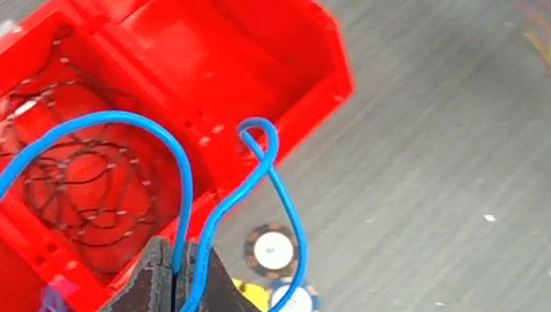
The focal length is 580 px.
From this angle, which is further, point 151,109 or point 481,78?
point 481,78

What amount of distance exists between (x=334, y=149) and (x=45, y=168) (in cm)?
22.0

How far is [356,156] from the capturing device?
46.6 centimetres

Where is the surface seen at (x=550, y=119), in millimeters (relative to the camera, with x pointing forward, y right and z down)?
(513, 222, -30)

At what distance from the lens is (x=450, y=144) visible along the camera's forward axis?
48.6 centimetres

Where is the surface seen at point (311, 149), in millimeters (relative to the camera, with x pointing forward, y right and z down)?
(459, 26, -4)

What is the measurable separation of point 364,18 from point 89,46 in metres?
0.24

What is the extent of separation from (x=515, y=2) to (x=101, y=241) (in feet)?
1.33

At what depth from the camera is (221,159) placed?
0.37 metres

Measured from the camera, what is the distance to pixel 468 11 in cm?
52.8

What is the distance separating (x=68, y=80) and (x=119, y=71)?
0.08m

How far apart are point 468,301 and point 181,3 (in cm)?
31.9

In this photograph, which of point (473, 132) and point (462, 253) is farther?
point (473, 132)

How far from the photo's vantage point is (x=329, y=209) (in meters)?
0.45

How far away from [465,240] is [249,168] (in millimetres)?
184

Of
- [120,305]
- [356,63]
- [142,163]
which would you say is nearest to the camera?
[120,305]

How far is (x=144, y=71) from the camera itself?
1.196 ft

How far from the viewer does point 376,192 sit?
460 millimetres

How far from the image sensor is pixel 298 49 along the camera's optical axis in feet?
1.45

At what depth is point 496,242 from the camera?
469 mm

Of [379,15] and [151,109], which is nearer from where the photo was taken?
[151,109]

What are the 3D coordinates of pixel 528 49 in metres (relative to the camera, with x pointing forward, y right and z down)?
(0.529, 0.211, -0.090)

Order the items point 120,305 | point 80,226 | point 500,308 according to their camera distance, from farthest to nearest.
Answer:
1. point 500,308
2. point 80,226
3. point 120,305
